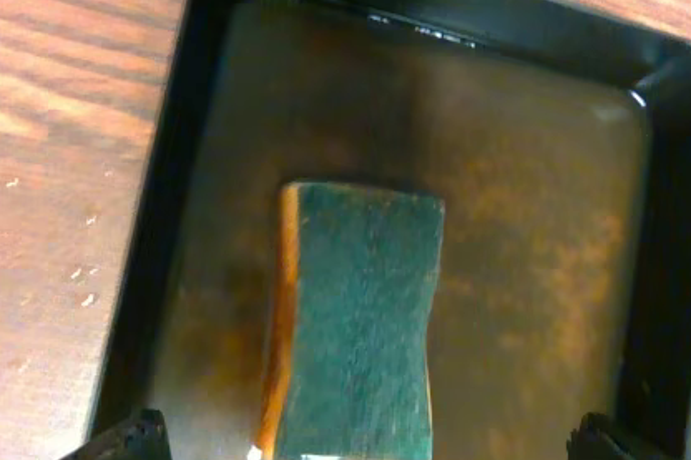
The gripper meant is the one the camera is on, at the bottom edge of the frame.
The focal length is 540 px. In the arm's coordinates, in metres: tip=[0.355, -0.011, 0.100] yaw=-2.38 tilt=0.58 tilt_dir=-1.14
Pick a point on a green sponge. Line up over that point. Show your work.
Green sponge: at (346, 396)
Spot straight below the gripper: (319, 380)
Offset right in the picture ≈ 0.008 m
Offset up in the picture ≈ -0.005 m
Picture right, in the arm's axes = (cos(yaw), sin(yaw)) = (cos(-2.38), sin(-2.38)) = (-0.724, -0.690)
Picture up, in the arm's axes = (-sin(yaw), cos(yaw)) = (0.690, -0.724)
Move = offset right × picture right + offset up × picture up = 0.008 × (-0.724, -0.690) + (-0.005) × (0.690, -0.724) = (-0.009, -0.002) m
New position = tip + move = (0.355, -0.011) + (-0.009, -0.002) = (0.346, -0.013) m
Distance to move = √((-0.009)² + (-0.002)²) = 0.009 m
Lined up before the move (within 0.02 m)? 0.009 < 0.02, so yes
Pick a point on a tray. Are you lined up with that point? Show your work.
Tray: at (372, 68)
Spot straight below the gripper: (319, 380)
Offset right in the picture ≈ 0.021 m
Offset up in the picture ≈ 0.110 m
Picture right, in the arm's axes = (cos(yaw), sin(yaw)) = (cos(-2.38), sin(-2.38)) = (-0.724, -0.690)
Picture up, in the arm's axes = (-sin(yaw), cos(yaw)) = (0.690, -0.724)
Move = offset right × picture right + offset up × picture up = 0.021 × (-0.724, -0.690) + 0.110 × (0.690, -0.724) = (0.061, -0.094) m
New position = tip + move = (0.355, -0.011) + (0.061, -0.094) = (0.416, -0.105) m
Distance to move = √(0.061² + (-0.094)²) = 0.112 m
Lined up (within 0.02 m)? 0.112 ≥ 0.02, so no
